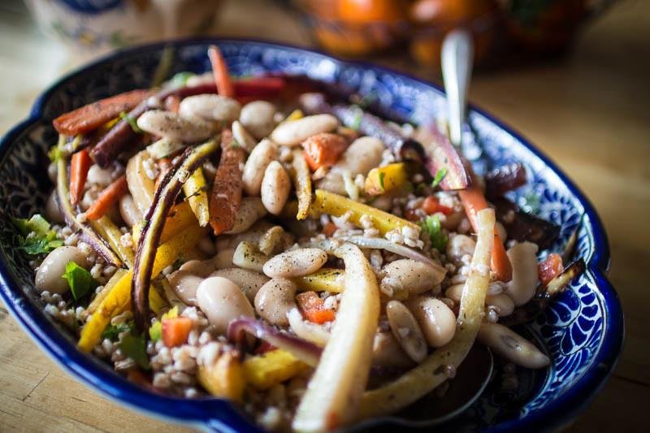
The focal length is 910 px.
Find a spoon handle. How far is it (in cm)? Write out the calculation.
Pixel: (457, 78)
Edge pixels: (455, 145), (457, 29)
Apparent size = √((457 − 455)² + (145 − 29)²) = 116 px
True size ≈ 5.4 cm
Depth = focal length × true size ÷ apparent size = 910 × 5.4 ÷ 116 = 42.4 cm
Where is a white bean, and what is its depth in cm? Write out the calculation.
Pixel: (175, 126)
Edge pixels: (137, 119), (213, 132)
Apparent size = √((213 − 137)² + (132 − 119)²) = 77 px
True size ≈ 2.9 cm
Depth = focal length × true size ÷ apparent size = 910 × 2.9 ÷ 77 = 34.3 cm
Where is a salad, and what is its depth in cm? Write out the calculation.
Pixel: (283, 249)
Edge pixels: (15, 221), (559, 290)
Apparent size = √((559 − 15)² + (290 − 221)²) = 548 px
True size ≈ 19.6 cm
Depth = focal length × true size ÷ apparent size = 910 × 19.6 ÷ 548 = 32.5 cm
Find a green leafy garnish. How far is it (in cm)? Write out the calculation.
Pixel: (36, 235)
Edge pixels: (15, 218), (54, 248)
Apparent size = √((54 − 15)² + (248 − 218)²) = 49 px
True size ≈ 1.8 cm
Depth = focal length × true size ÷ apparent size = 910 × 1.8 ÷ 49 = 33.4 cm
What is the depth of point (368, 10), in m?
0.473
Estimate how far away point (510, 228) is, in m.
0.357
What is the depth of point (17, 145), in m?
0.350
